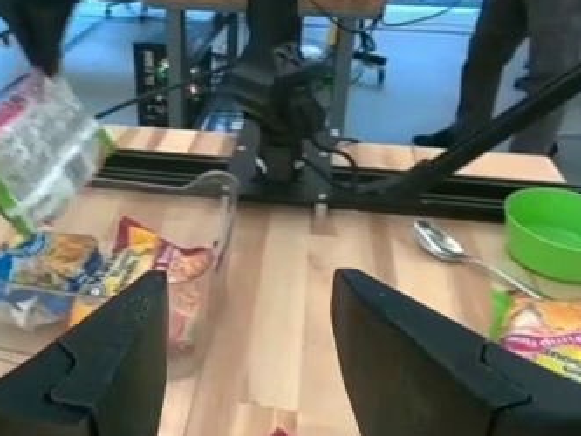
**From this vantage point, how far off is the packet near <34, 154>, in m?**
0.418 meters

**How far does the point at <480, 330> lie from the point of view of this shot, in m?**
0.525 meters

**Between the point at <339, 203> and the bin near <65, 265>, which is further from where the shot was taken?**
the point at <339, 203>

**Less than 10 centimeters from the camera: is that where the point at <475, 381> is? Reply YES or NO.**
YES

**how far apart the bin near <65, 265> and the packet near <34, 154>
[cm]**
10.7 centimeters

